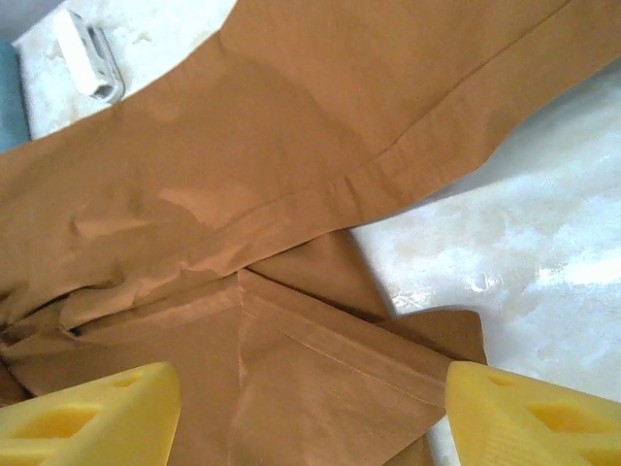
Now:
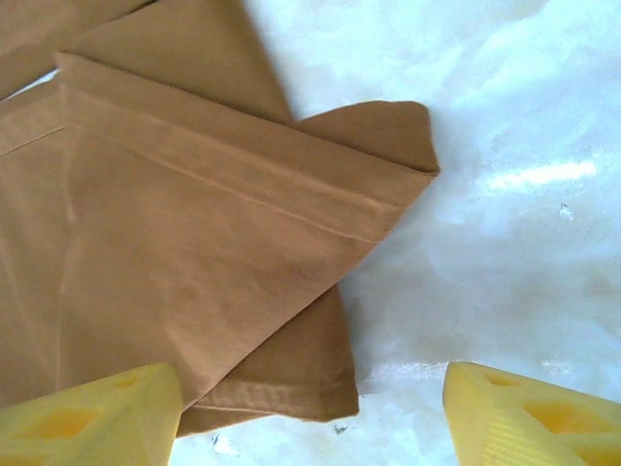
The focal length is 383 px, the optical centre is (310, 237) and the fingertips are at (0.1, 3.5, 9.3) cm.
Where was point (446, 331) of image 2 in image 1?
out of view
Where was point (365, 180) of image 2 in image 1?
[439, 370]
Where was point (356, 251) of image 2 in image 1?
[436, 413]
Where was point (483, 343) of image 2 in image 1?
out of view
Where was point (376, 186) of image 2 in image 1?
[447, 374]
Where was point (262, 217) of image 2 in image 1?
[374, 387]
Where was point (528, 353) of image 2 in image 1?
out of view
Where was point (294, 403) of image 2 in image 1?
out of view
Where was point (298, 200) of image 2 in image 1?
[397, 379]
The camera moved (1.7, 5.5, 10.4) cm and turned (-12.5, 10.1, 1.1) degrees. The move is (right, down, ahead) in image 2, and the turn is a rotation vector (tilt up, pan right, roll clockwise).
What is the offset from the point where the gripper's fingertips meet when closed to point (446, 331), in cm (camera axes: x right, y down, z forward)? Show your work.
In image 1: out of view, so can't triangulate
Depth by eye ≈ 16.6 cm
Right of the camera = (x − centre x) × depth ÷ focal length = (446 − 310) × 16.6 ÷ 383 = 5.9 cm
Down from the camera = (y − centre y) × depth ÷ focal length = (331 − 237) × 16.6 ÷ 383 = 4.1 cm
From the fingertips = (right, down, depth) − fingertips = (5.9, 4.1, 16.6) − (0.1, 3.5, 9.3) = (5.8, 0.6, 7.3) cm
Is that point where the fingertips would close? no
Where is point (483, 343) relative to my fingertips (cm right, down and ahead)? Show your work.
In image 1: out of view, so can't triangulate
Depth by eye ≈ 16.2 cm
Right of the camera = (x − centre x) × depth ÷ focal length = (483 − 310) × 16.2 ÷ 383 = 7.3 cm
Down from the camera = (y − centre y) × depth ÷ focal length = (343 − 237) × 16.2 ÷ 383 = 4.5 cm
From the fingertips = (right, down, depth) − fingertips = (7.3, 4.5, 16.2) − (0.1, 3.5, 9.3) = (7.2, 1.0, 6.9) cm
Is that point where the fingertips would close? no
